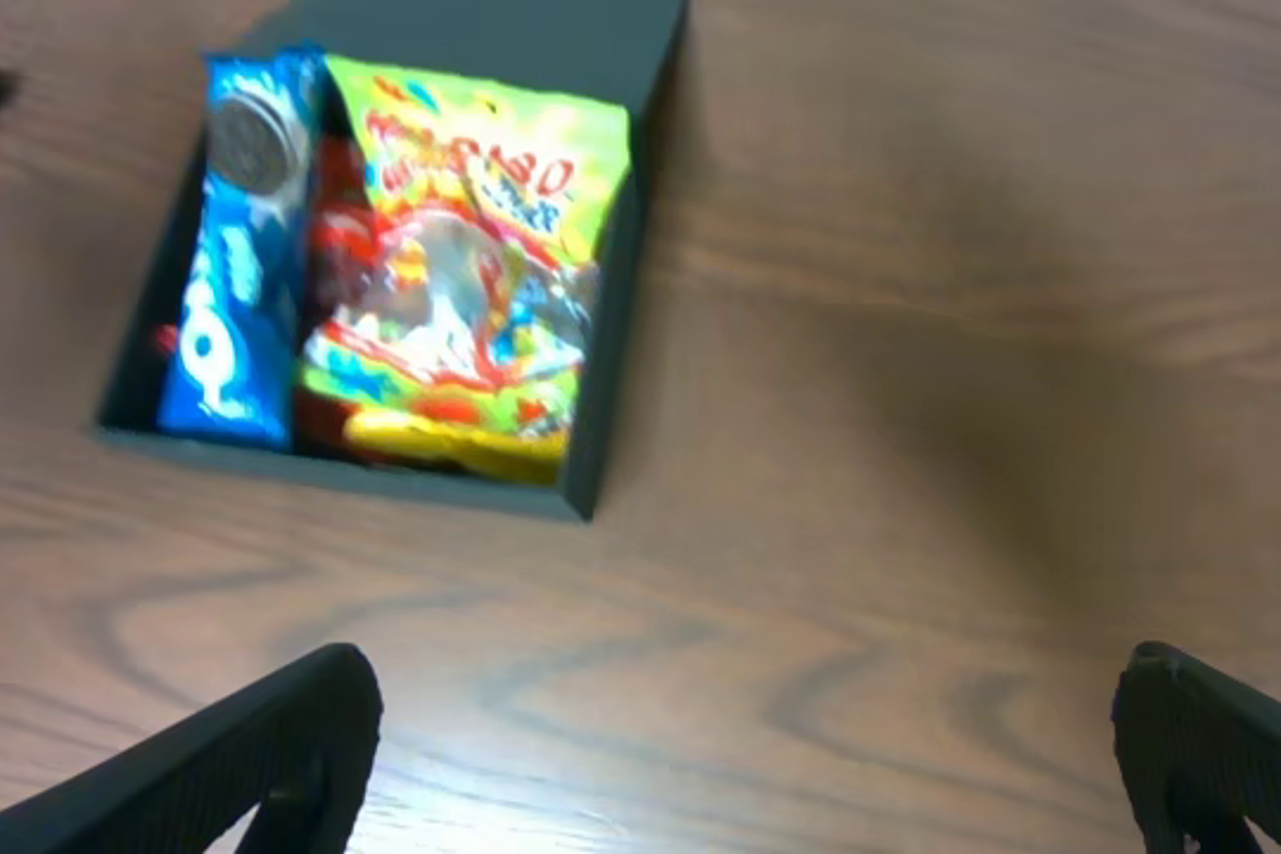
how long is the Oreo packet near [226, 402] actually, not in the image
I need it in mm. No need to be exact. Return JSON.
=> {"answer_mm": 165}
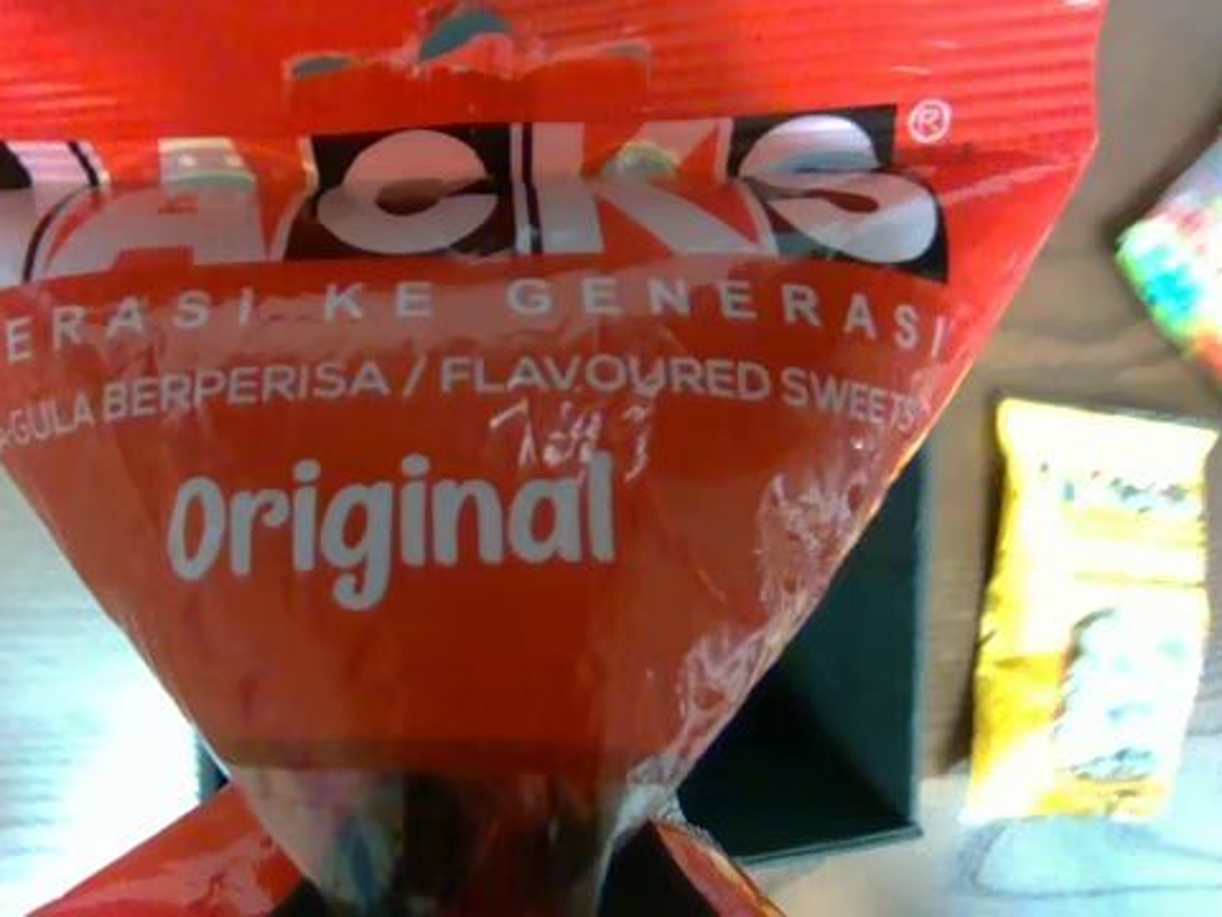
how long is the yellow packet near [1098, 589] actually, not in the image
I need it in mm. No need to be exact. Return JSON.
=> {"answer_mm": 161}
